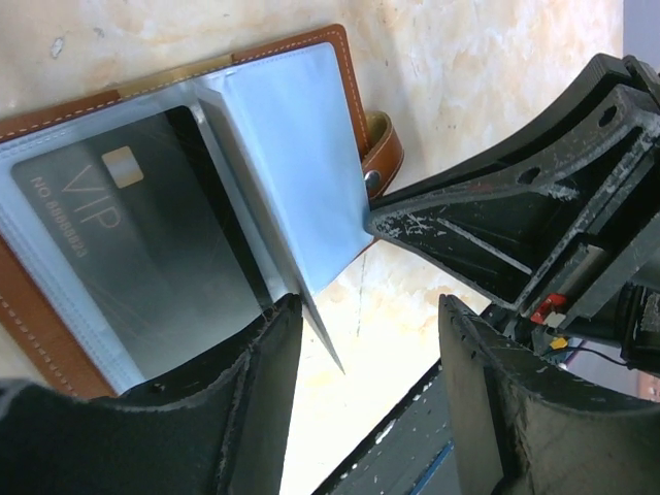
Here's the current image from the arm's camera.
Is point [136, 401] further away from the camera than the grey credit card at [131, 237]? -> No.
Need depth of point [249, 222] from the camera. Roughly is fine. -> 17 cm.
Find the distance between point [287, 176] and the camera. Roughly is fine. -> 18 cm.
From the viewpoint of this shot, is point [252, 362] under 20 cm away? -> Yes.
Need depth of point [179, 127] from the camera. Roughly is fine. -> 15 cm.
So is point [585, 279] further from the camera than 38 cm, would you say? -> No.
